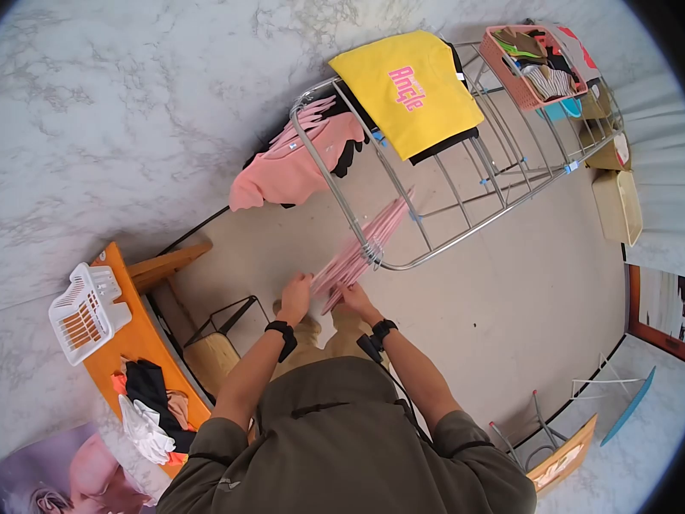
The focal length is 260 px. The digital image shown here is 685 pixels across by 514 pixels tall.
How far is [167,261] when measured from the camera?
37.19 inches

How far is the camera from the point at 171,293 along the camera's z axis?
1149 mm

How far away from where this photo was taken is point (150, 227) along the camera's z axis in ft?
2.87

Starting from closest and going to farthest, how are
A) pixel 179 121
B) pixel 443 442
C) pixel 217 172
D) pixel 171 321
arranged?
pixel 443 442
pixel 179 121
pixel 217 172
pixel 171 321

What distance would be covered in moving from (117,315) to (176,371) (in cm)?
27.3

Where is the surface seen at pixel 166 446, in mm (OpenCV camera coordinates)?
(-589, 655, 569)

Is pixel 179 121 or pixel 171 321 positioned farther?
pixel 171 321

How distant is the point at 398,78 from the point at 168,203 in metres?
0.86

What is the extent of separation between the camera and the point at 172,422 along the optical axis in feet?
2.05

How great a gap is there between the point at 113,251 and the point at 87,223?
0.14 m

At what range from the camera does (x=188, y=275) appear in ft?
4.22

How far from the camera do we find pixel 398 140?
1.667 feet

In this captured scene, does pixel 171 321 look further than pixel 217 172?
Yes

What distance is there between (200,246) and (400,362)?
3.885ft

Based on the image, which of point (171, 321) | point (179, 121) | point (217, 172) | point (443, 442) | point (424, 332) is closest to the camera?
point (443, 442)

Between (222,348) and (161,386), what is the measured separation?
33.0 cm

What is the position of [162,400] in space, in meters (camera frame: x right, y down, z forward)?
(-0.596, 0.484, 0.635)

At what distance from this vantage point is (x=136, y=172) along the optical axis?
51.0 centimetres

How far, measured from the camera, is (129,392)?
1.934 ft

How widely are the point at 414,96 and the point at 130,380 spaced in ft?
3.86

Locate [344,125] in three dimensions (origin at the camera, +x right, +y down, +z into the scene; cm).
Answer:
(1.2, -40.5, 74.3)

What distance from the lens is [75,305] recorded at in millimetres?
574

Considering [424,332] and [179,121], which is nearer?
[179,121]
